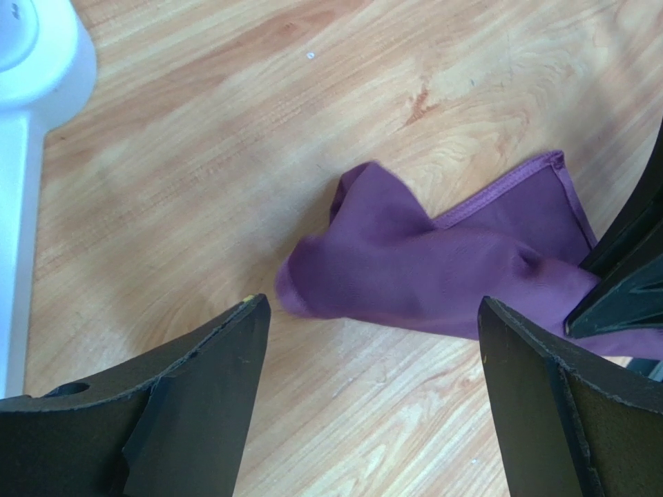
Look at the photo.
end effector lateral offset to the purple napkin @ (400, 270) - Right: 0.4 inches
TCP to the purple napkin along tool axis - 1.3 inches
